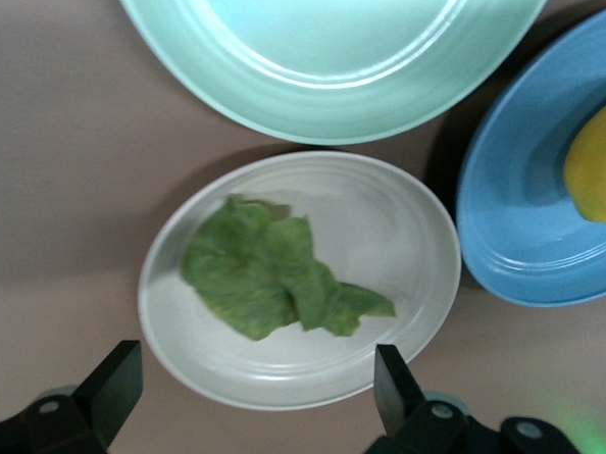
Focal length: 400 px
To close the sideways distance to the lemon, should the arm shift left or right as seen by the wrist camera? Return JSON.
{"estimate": "right"}
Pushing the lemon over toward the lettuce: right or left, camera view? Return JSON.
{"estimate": "left"}
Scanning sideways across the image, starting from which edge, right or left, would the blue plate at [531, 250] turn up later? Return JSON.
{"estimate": "left"}
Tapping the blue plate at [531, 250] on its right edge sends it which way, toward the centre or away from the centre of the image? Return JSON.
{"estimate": "toward the centre"}
